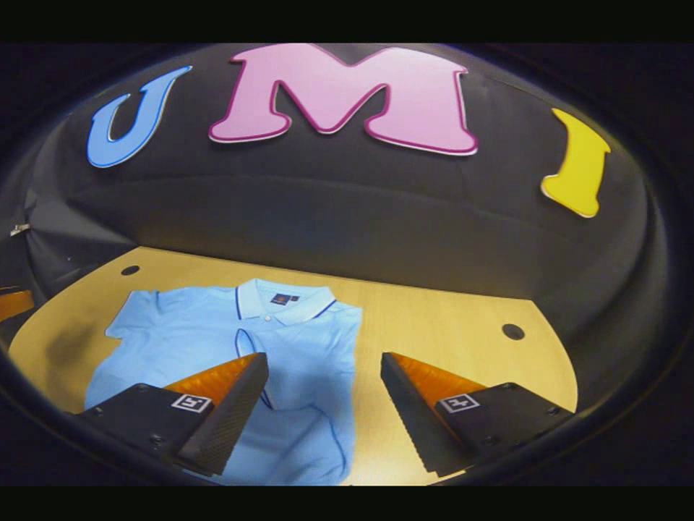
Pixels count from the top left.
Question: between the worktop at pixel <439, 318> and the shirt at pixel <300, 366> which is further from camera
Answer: The worktop

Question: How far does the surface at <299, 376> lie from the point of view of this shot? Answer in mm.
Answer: 233 mm

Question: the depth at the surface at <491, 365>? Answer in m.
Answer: 0.265 m

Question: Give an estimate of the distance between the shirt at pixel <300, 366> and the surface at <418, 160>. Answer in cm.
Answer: 35.4 cm

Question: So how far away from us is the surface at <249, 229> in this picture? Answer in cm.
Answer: 37.8 cm

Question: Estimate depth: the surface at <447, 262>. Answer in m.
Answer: 0.390 m

